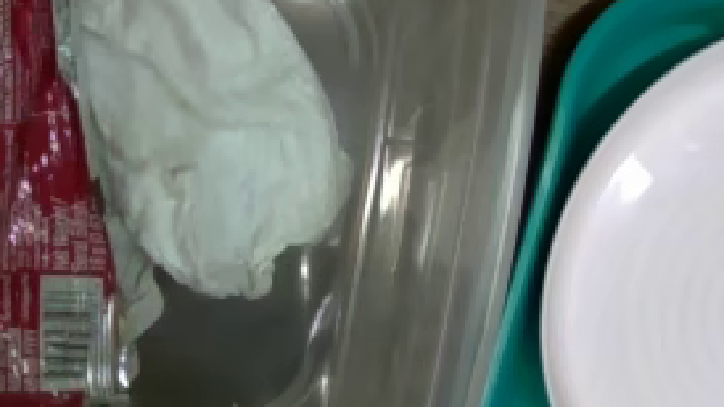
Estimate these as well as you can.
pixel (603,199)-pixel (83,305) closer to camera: pixel (83,305)
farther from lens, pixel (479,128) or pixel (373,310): pixel (373,310)
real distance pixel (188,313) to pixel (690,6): 18.7 centimetres
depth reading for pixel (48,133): 21.7 centimetres
